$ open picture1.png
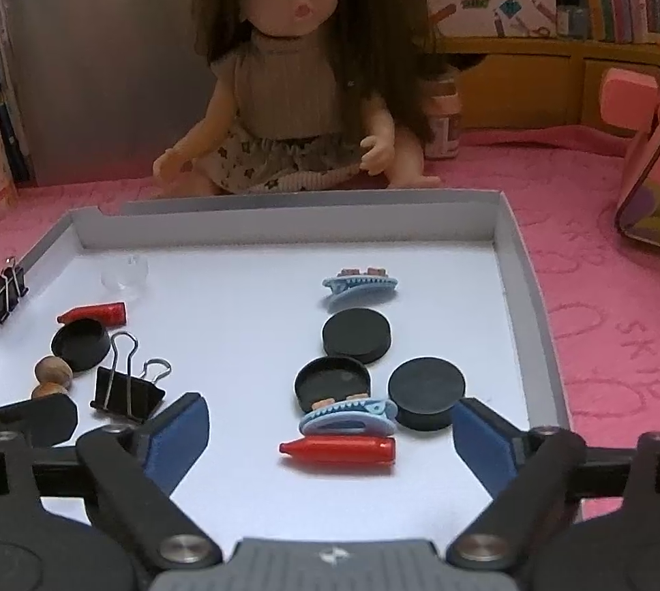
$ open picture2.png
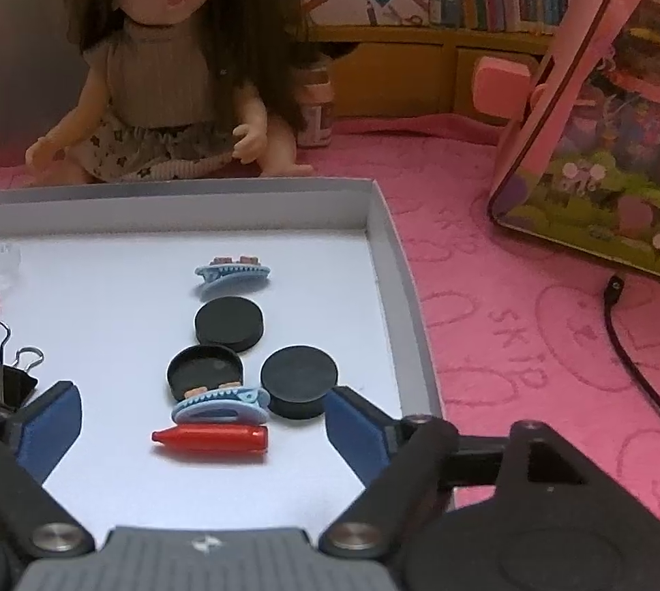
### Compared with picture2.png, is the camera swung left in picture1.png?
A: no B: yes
B: yes

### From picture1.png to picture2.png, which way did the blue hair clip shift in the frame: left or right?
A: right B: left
B: left

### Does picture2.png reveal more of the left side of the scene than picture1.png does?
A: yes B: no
B: no

